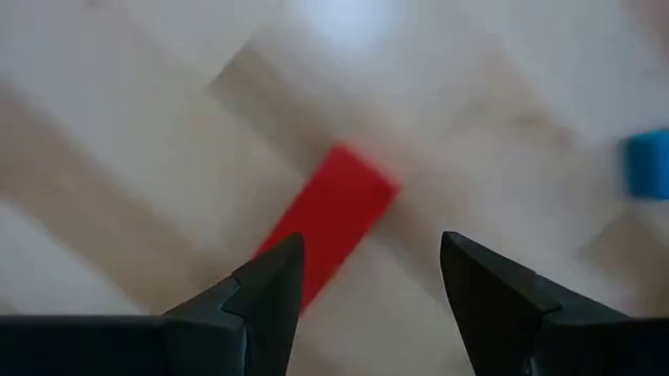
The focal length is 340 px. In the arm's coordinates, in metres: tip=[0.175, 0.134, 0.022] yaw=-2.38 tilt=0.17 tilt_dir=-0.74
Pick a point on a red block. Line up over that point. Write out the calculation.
Red block: pixel (342, 202)
Spot straight below the gripper: (369, 232)
Offset right in the picture ≈ -0.009 m
Offset up in the picture ≈ 0.012 m
Picture right, in the arm's axes = (cos(yaw), sin(yaw)) = (cos(-2.38), sin(-2.38)) = (-0.724, -0.690)
Picture up, in the arm's axes = (-sin(yaw), cos(yaw)) = (0.690, -0.724)
Move = offset right × picture right + offset up × picture up = -0.009 × (-0.724, -0.690) + 0.012 × (0.690, -0.724) = (0.015, -0.002) m
Goal = tip + move = (0.175, 0.134) + (0.015, -0.002) = (0.190, 0.132) m
Length of the move = √(0.015² + (-0.002)²) = 0.015 m
Lined up to begin with (within 0.02 m)? 0.015 < 0.02, so yes
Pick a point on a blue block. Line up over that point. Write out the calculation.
Blue block: pixel (646, 145)
Spot straight below the gripper: (369, 232)
Offset right in the picture ≈ 0.104 m
Offset up in the picture ≈ 0.032 m
Picture right, in the arm's axes = (cos(yaw), sin(yaw)) = (cos(-2.38), sin(-2.38)) = (-0.724, -0.690)
Picture up, in the arm's axes = (-sin(yaw), cos(yaw)) = (0.690, -0.724)
Move = offset right × picture right + offset up × picture up = 0.104 × (-0.724, -0.690) + 0.032 × (0.690, -0.724) = (-0.053, -0.095) m
Goal = tip + move = (0.175, 0.134) + (-0.053, -0.095) = (0.122, 0.039) m
Length of the move = √((-0.053)² + (-0.095)²) = 0.109 m
Lined up to begin with (within 0.02 m)? 0.109 ≥ 0.02, so no
